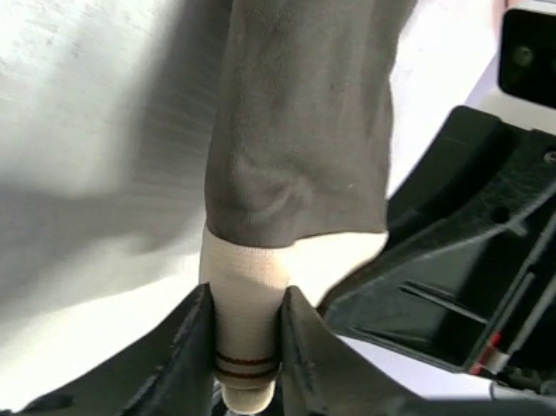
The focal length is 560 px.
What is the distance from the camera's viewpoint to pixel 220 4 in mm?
141

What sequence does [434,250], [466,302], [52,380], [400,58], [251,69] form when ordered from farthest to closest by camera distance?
1. [400,58]
2. [466,302]
3. [434,250]
4. [52,380]
5. [251,69]

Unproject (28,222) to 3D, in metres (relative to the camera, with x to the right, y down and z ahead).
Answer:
(-0.056, 0.003, 0.123)

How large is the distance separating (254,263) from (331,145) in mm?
38

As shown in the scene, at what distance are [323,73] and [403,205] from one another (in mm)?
105

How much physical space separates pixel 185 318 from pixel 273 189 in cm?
3.5

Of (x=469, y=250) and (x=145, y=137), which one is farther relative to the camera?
(x=469, y=250)

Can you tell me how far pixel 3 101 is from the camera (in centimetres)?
9.9

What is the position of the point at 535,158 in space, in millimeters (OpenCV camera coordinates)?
(100, -19, 217)

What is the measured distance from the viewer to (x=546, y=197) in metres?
0.21

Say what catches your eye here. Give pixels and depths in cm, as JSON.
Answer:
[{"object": "waistband", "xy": [244, 301], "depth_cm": 12.9}, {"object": "olive cloth", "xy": [300, 97], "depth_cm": 12.5}]

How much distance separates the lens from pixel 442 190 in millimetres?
226

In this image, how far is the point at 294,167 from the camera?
13.2 centimetres

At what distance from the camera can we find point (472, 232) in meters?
0.20

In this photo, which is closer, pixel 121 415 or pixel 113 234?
pixel 121 415

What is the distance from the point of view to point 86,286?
0.16m

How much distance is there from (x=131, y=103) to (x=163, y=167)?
3.3 cm

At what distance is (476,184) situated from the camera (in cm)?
23.1
